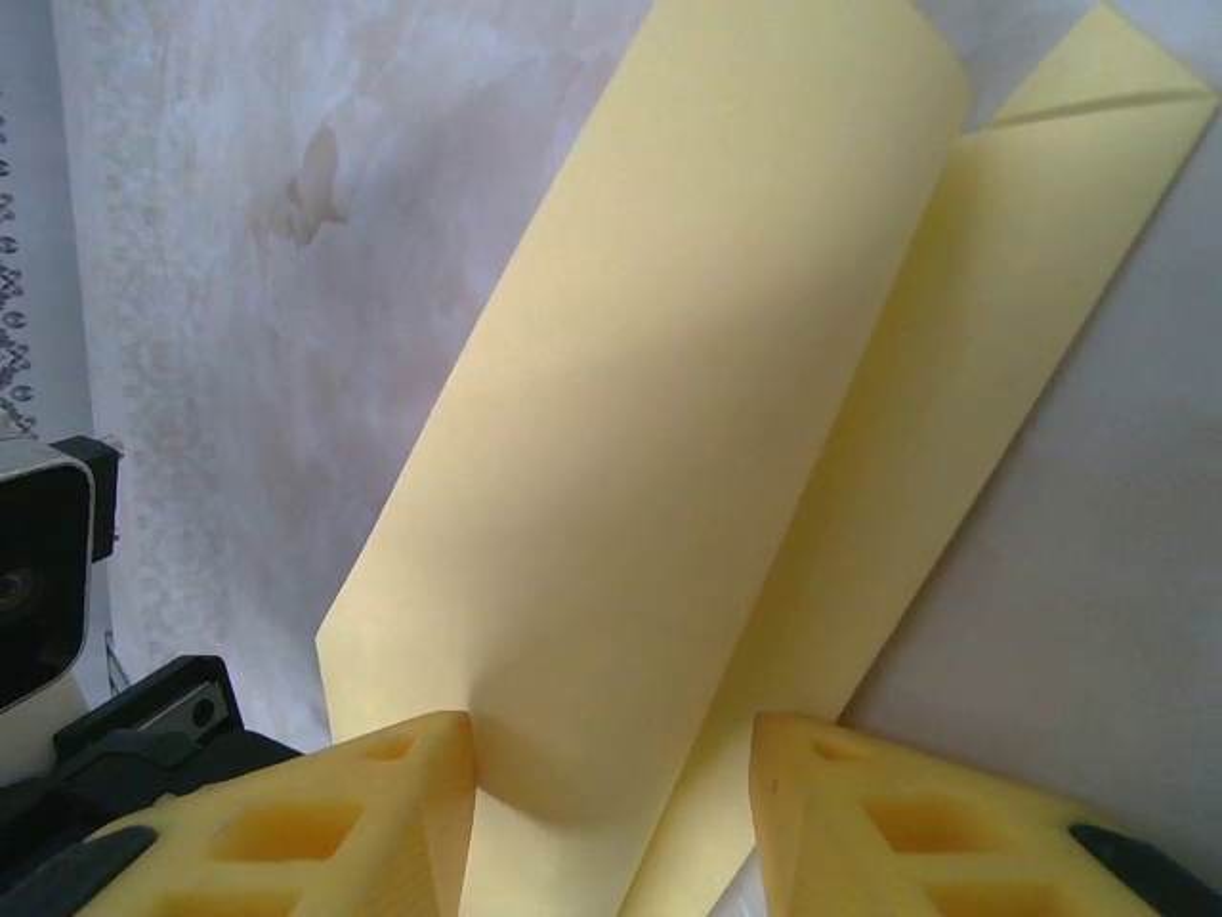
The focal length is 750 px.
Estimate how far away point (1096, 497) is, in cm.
6.7
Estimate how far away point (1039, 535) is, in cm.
7.1
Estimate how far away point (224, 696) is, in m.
0.173
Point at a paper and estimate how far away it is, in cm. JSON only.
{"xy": [1041, 205], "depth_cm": 6.8}
